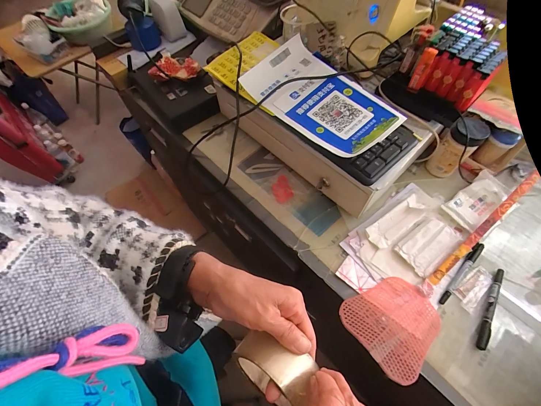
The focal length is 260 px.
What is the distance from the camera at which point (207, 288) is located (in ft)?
0.834

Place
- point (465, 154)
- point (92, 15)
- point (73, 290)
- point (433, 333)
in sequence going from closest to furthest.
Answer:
point (73, 290) < point (433, 333) < point (465, 154) < point (92, 15)

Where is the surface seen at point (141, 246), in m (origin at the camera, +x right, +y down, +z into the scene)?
(-0.140, 0.047, 0.284)

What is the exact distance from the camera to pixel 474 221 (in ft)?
1.538

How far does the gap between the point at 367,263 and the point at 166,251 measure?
1.077 feet

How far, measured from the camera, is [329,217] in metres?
0.500

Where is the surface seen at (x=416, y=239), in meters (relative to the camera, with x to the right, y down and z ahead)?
(0.253, 0.063, 0.450)

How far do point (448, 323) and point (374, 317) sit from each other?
115 mm

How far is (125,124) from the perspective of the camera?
4.083 feet

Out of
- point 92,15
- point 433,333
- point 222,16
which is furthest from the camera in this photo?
point 92,15

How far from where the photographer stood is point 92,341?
161 mm

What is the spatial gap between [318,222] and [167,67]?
49.8cm

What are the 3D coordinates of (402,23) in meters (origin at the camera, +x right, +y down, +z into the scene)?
(0.242, -0.329, 0.478)

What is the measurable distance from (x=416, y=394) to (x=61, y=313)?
3.397 feet

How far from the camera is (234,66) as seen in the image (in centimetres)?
52.3

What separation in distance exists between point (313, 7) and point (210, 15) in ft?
0.953

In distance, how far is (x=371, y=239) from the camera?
46.0 centimetres

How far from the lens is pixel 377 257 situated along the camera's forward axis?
0.449 metres

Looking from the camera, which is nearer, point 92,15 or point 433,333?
point 433,333

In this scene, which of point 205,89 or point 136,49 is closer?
point 205,89

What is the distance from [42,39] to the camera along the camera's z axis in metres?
1.346

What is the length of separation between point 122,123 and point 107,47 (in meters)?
0.608

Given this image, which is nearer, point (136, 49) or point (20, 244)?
point (20, 244)
